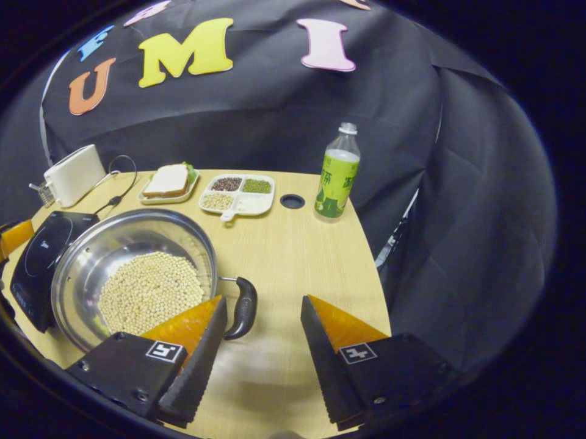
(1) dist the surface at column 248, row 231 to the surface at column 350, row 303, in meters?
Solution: 0.219 m
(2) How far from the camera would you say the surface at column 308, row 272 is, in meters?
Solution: 0.286 m
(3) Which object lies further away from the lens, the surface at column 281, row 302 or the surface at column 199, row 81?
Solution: the surface at column 199, row 81
